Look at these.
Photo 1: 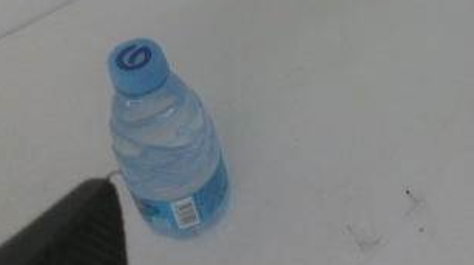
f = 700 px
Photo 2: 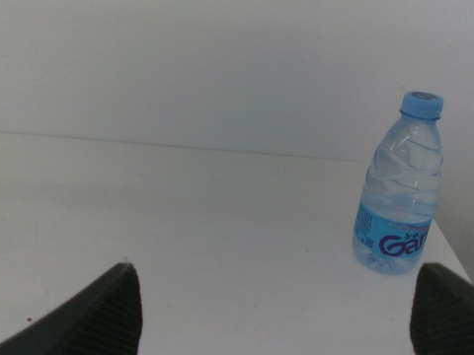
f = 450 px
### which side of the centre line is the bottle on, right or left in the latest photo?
right

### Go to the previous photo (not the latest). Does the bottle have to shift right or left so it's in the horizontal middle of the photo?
right

